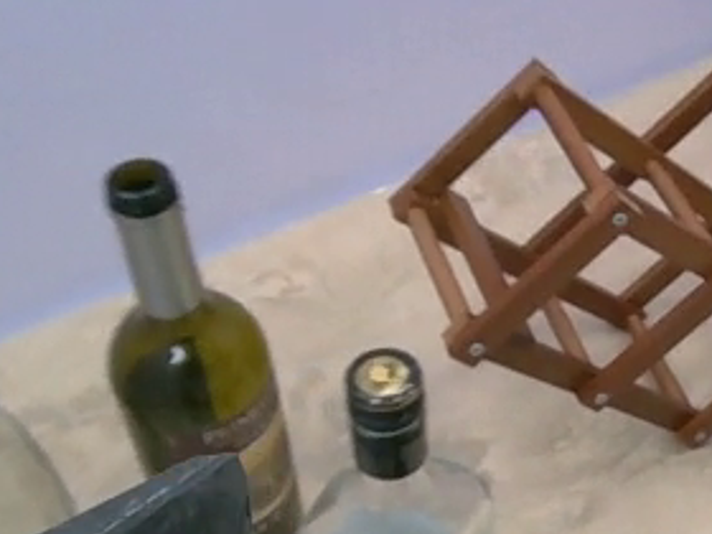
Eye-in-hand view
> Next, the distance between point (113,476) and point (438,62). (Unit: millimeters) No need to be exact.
Somewhere around 404 mm.
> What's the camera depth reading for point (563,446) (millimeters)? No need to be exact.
It's 720 mm away.
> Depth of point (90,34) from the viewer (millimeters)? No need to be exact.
Approximately 758 mm.
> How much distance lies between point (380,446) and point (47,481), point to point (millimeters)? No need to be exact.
The distance is about 219 mm.
